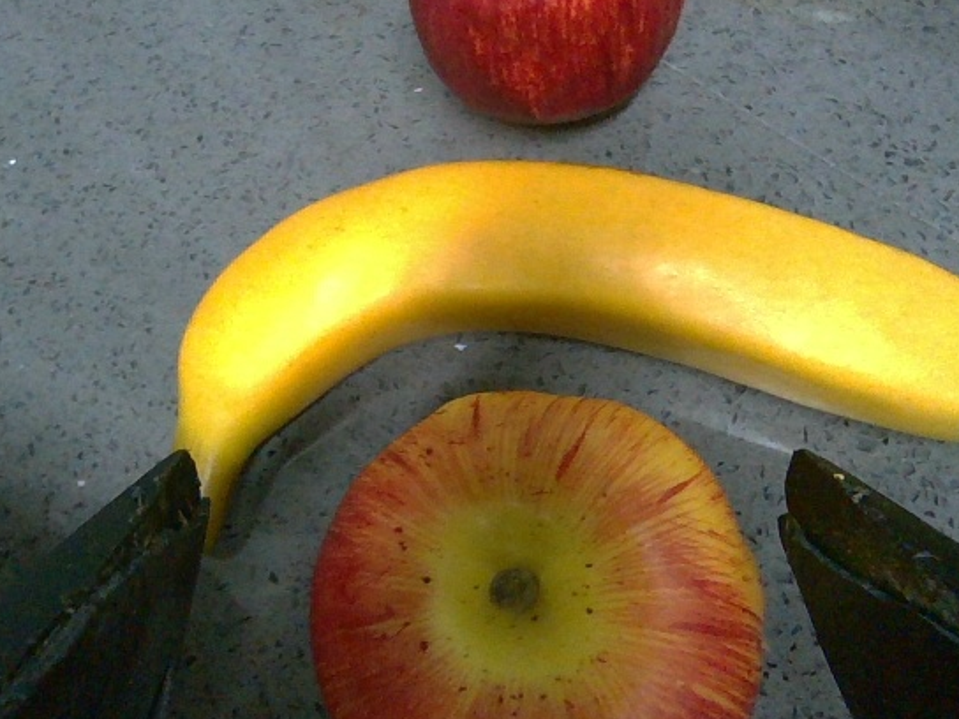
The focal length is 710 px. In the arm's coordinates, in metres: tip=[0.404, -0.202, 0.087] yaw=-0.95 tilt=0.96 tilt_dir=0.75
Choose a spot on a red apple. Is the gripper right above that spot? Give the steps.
Red apple: at (536, 585)
Spot straight below the gripper: (479, 465)
Error right in the picture ≈ 0.007 m
Error up in the picture ≈ -0.017 m
Picture right, in the arm's axes = (cos(yaw), sin(yaw)) = (cos(-0.95), sin(-0.95)) = (0.582, -0.813)
Picture up, in the arm's axes = (-sin(yaw), cos(yaw)) = (0.813, 0.582)
Move = error right × picture right + error up × picture up = 0.007 × (0.582, -0.813) + (-0.017) × (0.813, 0.582) = (-0.010, -0.016) m
Goal = tip + move = (0.404, -0.202) + (-0.010, -0.016) = (0.394, -0.218) m
Distance to move = √((-0.010)² + (-0.016)²) = 0.019 m
Lined up (within 0.02 m)? 0.019 < 0.02, so yes
